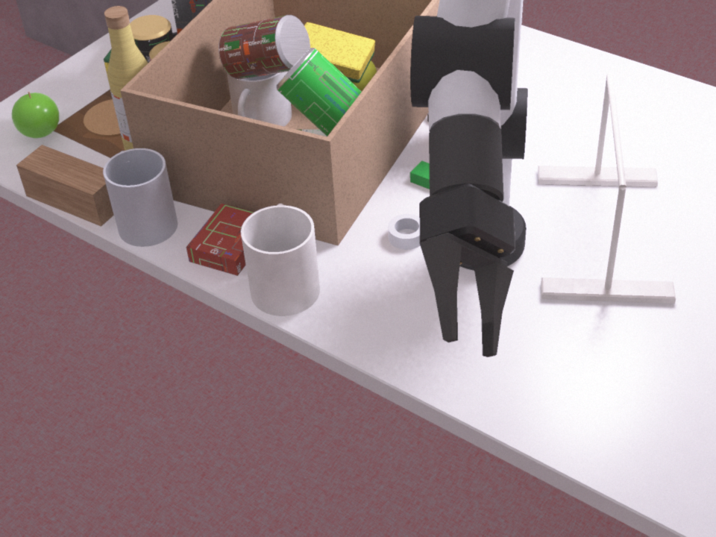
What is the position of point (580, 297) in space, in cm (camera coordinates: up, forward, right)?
(-3.6, 137.5, 27.1)

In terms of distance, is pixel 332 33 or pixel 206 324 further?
pixel 206 324

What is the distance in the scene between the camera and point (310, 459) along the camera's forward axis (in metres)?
2.164

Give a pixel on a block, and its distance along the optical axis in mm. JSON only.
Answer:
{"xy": [66, 184], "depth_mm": 1503}

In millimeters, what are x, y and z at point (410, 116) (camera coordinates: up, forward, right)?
(216, 1604, 75)

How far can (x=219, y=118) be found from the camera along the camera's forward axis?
1410 mm

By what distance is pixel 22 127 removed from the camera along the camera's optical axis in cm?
164.0

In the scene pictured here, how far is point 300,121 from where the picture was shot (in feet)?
5.477

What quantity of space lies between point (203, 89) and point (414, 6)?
33.2cm

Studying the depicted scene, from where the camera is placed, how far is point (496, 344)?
3.141 ft

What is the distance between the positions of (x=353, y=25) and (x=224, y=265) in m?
0.498

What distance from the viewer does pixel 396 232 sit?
4.783 feet

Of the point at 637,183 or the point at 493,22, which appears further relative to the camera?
the point at 637,183

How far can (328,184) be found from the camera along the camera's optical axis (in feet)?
4.610

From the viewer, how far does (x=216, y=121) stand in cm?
141.7

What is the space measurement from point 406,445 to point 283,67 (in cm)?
91.4

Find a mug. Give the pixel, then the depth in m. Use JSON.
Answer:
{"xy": [142, 203], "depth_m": 1.439}

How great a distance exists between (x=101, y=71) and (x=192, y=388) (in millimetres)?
759

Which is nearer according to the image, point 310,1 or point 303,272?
point 303,272
